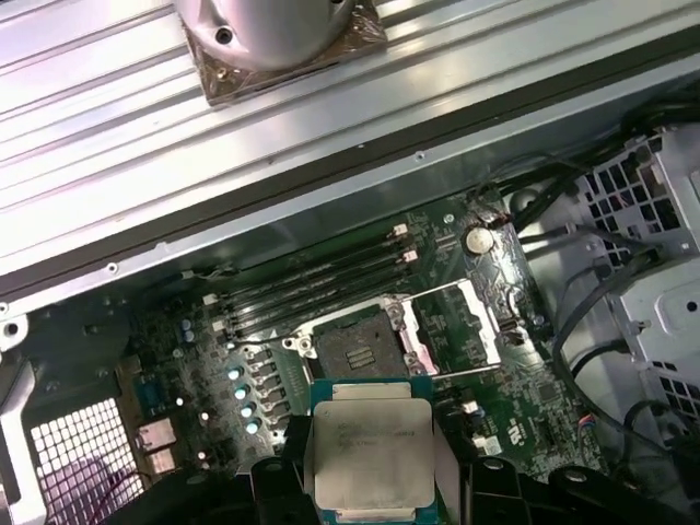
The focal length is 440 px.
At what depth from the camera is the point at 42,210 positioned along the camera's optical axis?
1.180 ft

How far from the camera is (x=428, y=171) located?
7.54 inches

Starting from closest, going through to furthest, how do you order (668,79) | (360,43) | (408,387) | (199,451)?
(408,387) < (668,79) < (199,451) < (360,43)

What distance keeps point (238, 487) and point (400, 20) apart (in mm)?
378

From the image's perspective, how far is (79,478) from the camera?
234 mm

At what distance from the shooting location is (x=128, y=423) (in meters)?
0.29

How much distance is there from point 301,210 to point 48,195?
0.29 meters

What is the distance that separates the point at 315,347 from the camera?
1.053 ft

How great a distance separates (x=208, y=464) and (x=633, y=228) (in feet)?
1.11

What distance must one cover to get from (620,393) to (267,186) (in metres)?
0.31

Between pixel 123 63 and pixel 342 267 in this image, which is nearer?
pixel 342 267

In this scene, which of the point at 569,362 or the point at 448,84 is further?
the point at 448,84

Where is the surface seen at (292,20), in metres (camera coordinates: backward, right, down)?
(-0.313, -0.040, -0.180)

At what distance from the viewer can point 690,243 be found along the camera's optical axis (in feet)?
0.81

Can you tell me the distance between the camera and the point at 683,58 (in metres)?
0.18

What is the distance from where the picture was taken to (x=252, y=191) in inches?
7.19

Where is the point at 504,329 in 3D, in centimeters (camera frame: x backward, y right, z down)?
(-31.0, 11.2, 4.5)

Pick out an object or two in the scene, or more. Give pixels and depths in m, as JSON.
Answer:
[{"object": "cpu", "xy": [371, 453], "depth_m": 0.154}]
